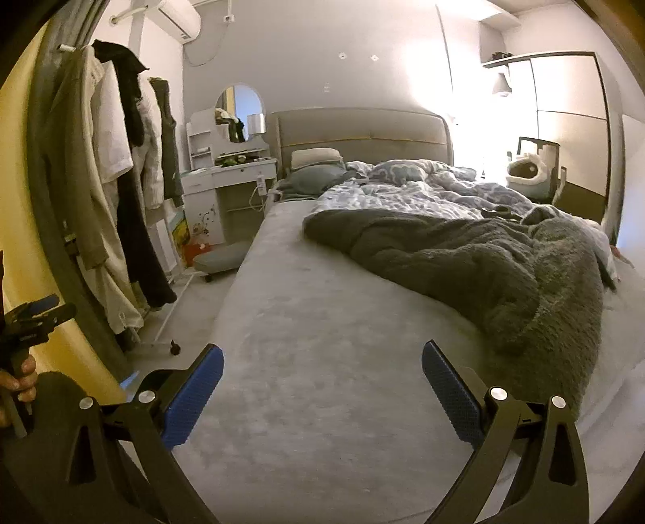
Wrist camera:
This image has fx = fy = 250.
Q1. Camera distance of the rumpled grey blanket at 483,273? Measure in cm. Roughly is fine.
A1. 31 cm

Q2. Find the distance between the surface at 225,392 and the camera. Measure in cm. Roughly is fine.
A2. 27 cm

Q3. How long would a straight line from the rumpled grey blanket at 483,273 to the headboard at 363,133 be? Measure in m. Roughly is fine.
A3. 1.76 m

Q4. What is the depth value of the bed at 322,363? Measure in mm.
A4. 314 mm

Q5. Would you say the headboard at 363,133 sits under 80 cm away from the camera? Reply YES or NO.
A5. NO

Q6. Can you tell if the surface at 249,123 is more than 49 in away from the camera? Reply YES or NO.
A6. YES

